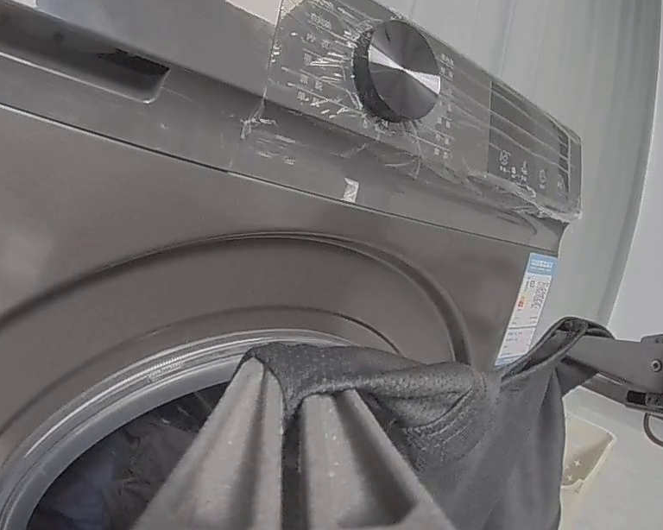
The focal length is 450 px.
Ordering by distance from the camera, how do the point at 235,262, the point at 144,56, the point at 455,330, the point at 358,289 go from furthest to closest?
the point at 455,330 > the point at 358,289 > the point at 235,262 > the point at 144,56

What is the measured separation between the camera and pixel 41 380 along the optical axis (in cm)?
20.5

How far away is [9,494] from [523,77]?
144.3 cm

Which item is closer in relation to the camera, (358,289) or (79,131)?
(79,131)

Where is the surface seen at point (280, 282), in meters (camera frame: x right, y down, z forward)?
(-0.029, 0.011, 0.269)

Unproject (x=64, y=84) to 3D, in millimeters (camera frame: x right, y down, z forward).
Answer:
(-112, -70, 156)

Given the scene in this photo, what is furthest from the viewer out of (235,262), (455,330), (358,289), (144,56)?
(455,330)

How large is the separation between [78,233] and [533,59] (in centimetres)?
142.8

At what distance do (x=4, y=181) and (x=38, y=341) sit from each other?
0.270 ft

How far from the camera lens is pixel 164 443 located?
1.532 feet

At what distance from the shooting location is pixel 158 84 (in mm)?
177

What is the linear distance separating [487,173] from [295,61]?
0.181 m

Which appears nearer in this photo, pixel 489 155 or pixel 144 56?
pixel 144 56

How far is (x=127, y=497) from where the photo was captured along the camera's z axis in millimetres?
415

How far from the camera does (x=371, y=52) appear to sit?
8.80 inches

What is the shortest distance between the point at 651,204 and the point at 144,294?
255.0 cm

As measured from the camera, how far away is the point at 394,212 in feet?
0.942

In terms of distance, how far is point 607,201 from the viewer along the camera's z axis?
72.17 inches

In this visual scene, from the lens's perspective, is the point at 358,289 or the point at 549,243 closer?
the point at 358,289

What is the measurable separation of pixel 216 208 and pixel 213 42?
81 millimetres

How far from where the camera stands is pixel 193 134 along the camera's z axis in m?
0.195

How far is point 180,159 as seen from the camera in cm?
19.7

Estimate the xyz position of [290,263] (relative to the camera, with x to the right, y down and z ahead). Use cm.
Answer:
(-2.4, 0.0, 26.7)
